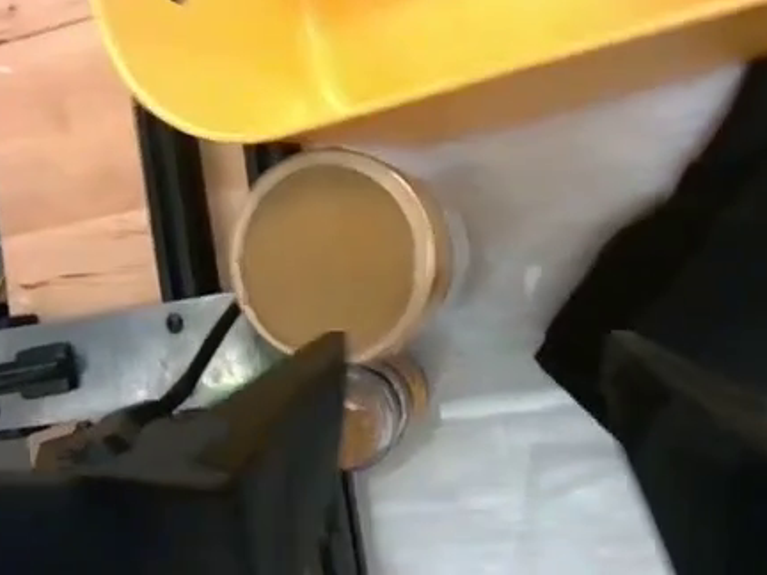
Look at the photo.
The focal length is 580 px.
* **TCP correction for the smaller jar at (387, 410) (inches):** 1.1 to the left; 2.8 down
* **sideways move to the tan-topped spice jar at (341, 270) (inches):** 1.4 to the left
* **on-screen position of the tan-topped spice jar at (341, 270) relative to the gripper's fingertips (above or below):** above
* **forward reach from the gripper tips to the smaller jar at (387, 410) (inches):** 3.5
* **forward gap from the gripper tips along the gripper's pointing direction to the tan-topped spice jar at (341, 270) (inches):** 1.9
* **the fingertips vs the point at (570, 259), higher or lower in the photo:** lower
